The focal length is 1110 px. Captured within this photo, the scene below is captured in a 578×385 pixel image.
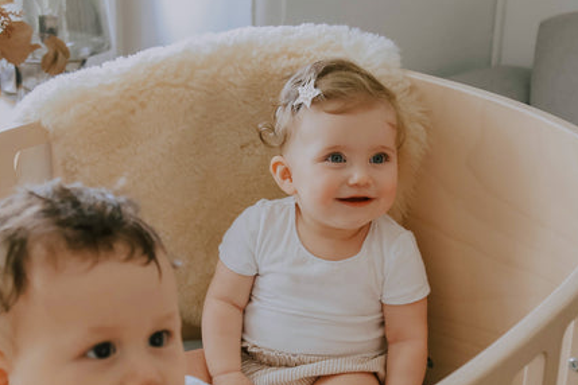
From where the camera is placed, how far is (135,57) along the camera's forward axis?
56.4 inches

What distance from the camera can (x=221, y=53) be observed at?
4.76ft

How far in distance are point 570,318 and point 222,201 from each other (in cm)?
65

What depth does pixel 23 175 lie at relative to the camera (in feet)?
4.42

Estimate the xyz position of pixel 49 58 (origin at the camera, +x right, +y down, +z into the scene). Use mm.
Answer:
(-366, -203, 1722)

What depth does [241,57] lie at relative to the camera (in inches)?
57.3

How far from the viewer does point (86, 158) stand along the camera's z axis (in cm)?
135

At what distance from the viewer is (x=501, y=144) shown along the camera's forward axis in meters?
1.37

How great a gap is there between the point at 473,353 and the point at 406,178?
0.80 feet

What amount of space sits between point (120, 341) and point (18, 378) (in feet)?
0.27

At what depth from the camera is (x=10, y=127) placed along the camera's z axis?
4.32 feet

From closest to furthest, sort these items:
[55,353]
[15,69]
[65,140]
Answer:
1. [55,353]
2. [65,140]
3. [15,69]

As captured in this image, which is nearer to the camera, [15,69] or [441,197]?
[441,197]

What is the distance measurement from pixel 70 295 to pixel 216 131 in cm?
68

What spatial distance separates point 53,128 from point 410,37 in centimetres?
127

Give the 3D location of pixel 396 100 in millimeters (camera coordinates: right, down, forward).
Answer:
(135, -115, 1411)

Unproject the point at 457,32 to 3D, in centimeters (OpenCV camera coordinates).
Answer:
(39, -36, 259)

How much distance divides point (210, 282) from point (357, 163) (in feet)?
0.94

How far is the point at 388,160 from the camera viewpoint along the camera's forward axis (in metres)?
1.36

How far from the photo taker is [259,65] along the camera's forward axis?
1.46 metres

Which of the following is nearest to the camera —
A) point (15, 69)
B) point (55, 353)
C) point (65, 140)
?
point (55, 353)

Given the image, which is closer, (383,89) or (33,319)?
(33,319)

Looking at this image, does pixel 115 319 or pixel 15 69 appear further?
pixel 15 69
